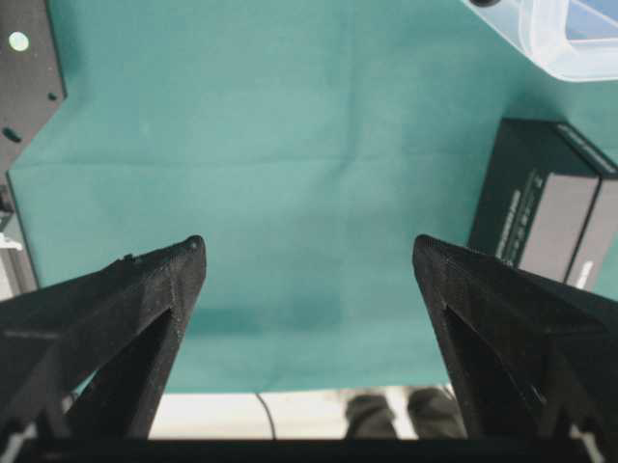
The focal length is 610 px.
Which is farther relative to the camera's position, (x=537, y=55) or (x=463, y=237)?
(x=463, y=237)

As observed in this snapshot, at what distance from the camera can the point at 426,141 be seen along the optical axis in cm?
43.9

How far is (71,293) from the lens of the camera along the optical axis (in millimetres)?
115

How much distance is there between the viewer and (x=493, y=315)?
0.107m

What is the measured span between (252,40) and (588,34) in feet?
0.679

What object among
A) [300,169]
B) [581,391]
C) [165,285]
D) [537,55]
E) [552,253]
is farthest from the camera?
[300,169]

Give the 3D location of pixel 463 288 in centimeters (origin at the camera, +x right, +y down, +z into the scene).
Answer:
(3.3, 1.2, 12.3)

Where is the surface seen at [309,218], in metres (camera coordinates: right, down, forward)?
(0.008, -0.007, 0.469)

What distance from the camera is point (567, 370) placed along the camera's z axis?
8.7 centimetres

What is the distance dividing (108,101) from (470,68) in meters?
0.244

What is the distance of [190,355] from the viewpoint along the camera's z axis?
1.763 feet

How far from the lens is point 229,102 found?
41.6 cm

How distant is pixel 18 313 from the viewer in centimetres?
10.4

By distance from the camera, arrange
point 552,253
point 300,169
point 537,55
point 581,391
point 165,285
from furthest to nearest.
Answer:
1. point 300,169
2. point 552,253
3. point 537,55
4. point 165,285
5. point 581,391

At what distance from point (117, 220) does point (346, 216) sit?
0.566 feet

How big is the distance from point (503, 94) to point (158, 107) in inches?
9.31

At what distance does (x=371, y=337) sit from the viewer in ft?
1.753

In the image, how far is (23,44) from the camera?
1.233 ft

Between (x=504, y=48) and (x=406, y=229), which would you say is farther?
(x=406, y=229)

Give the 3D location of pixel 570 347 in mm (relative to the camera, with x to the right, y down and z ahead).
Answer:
(39, 18, 89)

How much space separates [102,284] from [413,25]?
0.328 meters
